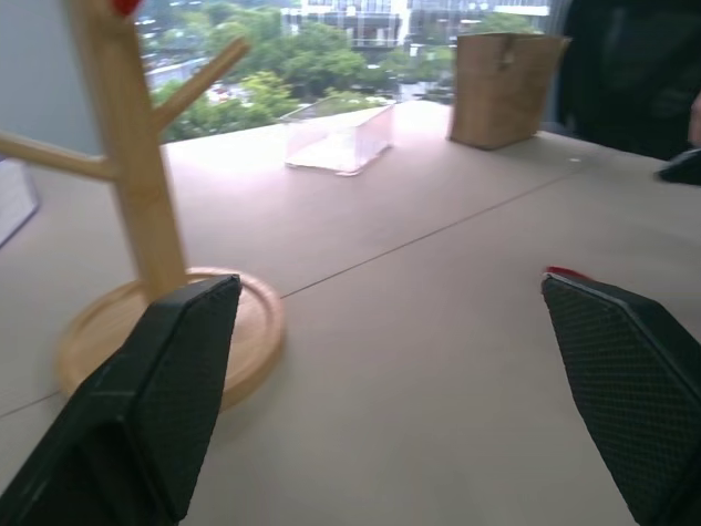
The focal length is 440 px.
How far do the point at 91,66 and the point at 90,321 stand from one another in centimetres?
15.8

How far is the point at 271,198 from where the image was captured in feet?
1.53

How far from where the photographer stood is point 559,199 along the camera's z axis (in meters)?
0.48

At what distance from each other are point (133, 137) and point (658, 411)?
0.666ft

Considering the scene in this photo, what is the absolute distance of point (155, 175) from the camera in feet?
0.67

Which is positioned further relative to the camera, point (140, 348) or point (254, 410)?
point (254, 410)

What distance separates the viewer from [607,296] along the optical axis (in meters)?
0.08

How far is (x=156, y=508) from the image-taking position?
0.212 ft

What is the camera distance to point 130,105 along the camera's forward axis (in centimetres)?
18.3

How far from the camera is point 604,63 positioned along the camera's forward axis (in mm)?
853

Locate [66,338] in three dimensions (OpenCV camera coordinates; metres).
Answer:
(-0.162, 0.043, 0.248)

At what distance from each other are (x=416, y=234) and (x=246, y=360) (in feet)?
0.72

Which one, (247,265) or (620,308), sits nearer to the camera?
(620,308)

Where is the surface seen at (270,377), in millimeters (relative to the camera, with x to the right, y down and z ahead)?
(-43, 61, 235)

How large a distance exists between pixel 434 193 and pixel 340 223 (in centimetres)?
13.4

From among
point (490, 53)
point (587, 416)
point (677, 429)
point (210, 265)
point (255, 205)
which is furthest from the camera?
point (490, 53)

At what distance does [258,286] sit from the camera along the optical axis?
292 millimetres

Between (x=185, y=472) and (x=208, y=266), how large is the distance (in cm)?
28.4

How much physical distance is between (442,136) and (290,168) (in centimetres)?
29.0

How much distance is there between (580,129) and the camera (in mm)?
892

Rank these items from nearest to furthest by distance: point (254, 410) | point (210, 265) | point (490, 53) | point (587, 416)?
1. point (587, 416)
2. point (254, 410)
3. point (210, 265)
4. point (490, 53)

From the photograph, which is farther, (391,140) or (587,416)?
(391,140)

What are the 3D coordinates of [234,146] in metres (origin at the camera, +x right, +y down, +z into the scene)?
(-0.170, -0.171, 0.642)
